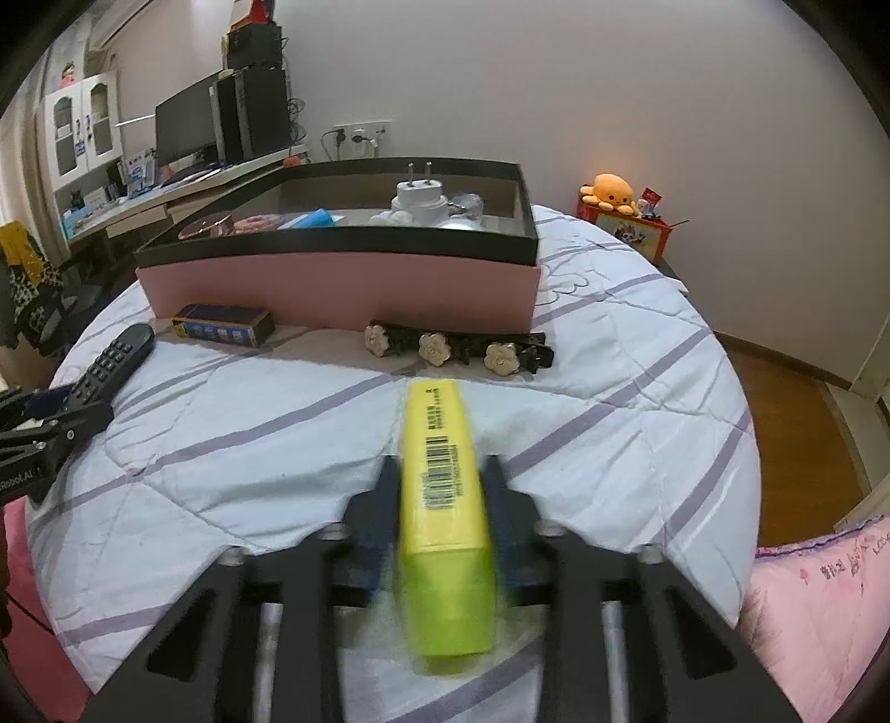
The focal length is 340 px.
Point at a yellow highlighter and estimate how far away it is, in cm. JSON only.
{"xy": [443, 540], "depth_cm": 8.6}
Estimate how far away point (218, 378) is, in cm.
15.2
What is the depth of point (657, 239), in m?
0.927
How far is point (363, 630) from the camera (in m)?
0.077
